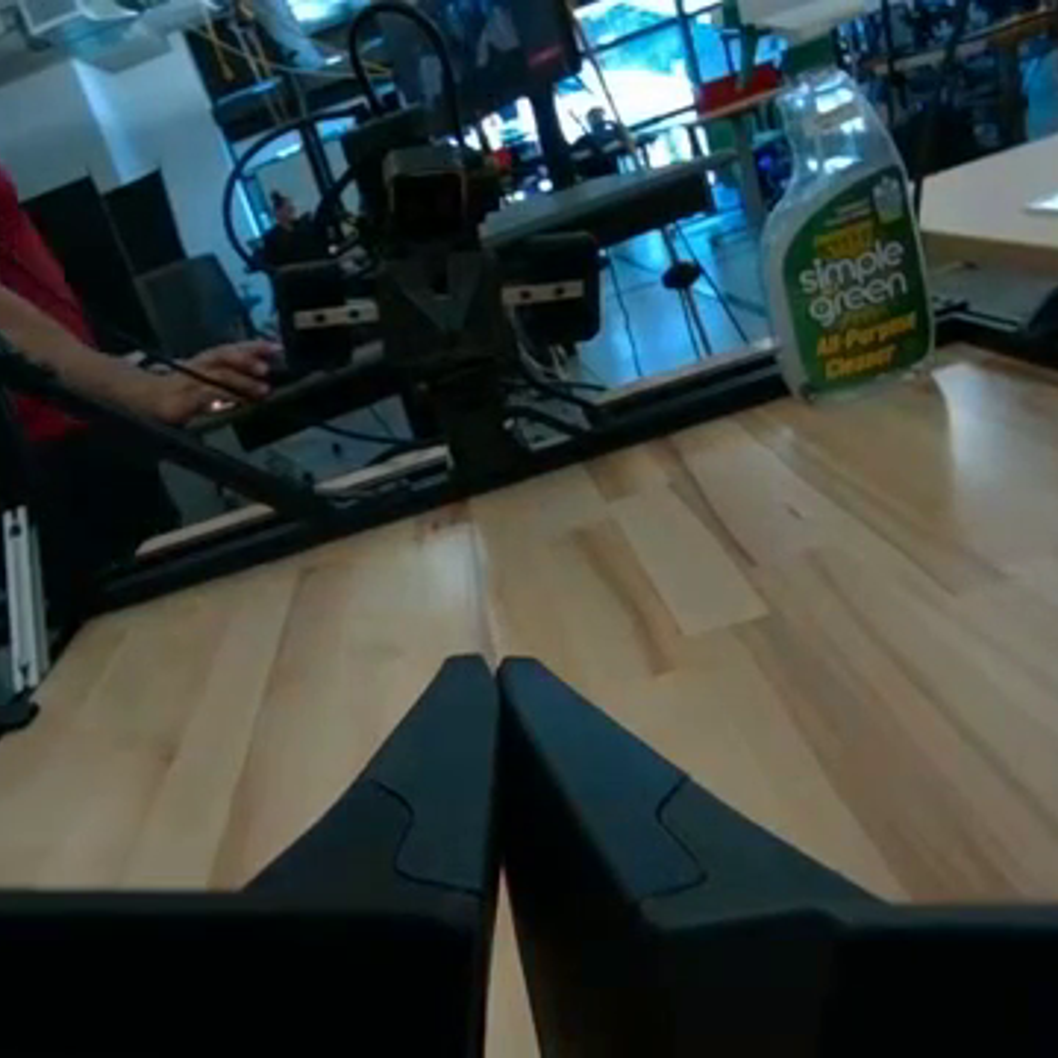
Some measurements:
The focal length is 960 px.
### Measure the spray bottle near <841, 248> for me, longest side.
roughly 20.9 centimeters

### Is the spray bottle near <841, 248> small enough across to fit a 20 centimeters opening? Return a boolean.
true

